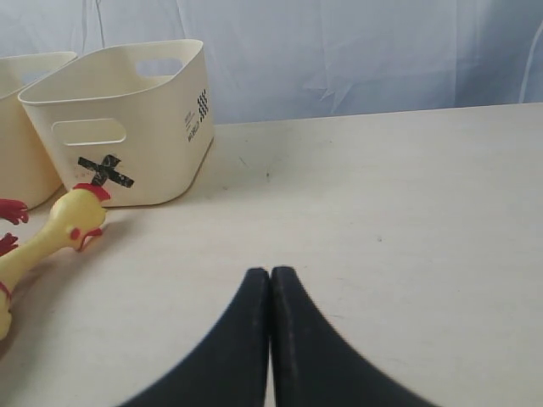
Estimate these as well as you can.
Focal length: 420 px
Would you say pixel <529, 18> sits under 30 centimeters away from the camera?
no

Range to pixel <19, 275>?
Roughly 37.3 centimeters.

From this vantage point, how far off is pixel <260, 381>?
It's 6.8 centimeters away.

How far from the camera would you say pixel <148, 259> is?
Pixel <148, 259> sits about 42.8 centimeters away.

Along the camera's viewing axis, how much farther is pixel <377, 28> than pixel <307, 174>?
Pixel <377, 28> sits 16.8 centimeters further back.

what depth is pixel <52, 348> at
Its depth is about 34.7 centimeters.

